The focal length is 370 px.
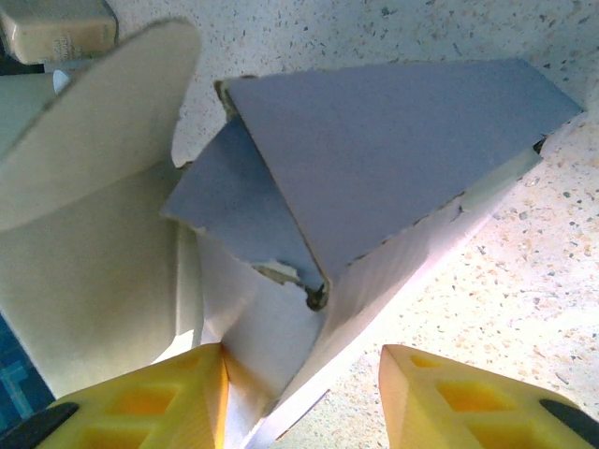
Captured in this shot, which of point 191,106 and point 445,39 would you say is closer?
point 445,39

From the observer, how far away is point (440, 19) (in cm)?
14.5

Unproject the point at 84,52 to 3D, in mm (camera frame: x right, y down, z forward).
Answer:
(-200, -162, 335)

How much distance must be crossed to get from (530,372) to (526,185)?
0.095 m

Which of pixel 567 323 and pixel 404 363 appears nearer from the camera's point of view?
pixel 404 363

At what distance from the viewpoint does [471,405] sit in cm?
7.2

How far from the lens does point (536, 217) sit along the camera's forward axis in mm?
148

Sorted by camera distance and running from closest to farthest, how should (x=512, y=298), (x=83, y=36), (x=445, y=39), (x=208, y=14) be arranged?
(x=445, y=39), (x=512, y=298), (x=208, y=14), (x=83, y=36)

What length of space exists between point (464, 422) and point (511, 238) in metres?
0.123

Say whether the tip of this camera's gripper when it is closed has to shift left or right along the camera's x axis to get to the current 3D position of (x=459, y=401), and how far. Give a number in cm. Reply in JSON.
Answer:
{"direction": "right", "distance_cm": 3.0}

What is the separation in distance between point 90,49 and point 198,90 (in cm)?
13.8

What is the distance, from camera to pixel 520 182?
14.7 centimetres

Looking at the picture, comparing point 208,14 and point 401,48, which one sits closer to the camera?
point 401,48

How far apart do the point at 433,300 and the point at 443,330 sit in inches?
0.75

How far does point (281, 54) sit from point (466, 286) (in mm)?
163

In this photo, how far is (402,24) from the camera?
0.511ft

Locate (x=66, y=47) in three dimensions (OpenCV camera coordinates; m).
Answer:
(-0.206, -0.160, 0.319)

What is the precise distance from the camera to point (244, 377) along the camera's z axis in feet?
0.273

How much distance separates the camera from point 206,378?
0.074 m

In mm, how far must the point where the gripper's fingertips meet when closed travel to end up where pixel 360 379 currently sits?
210

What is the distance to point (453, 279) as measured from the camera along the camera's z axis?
18.7 cm

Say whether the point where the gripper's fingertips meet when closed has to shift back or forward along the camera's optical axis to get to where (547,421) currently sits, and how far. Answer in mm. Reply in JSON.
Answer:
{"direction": "back", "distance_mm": 36}

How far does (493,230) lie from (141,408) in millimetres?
153

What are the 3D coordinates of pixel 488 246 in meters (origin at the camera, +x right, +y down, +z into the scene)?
(0.086, 0.008, 0.167)

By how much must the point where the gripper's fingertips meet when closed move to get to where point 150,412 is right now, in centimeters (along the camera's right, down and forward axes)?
(-3.2, 0.2, -2.0)

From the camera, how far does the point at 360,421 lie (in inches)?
12.04

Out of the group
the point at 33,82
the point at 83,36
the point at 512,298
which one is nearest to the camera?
the point at 512,298
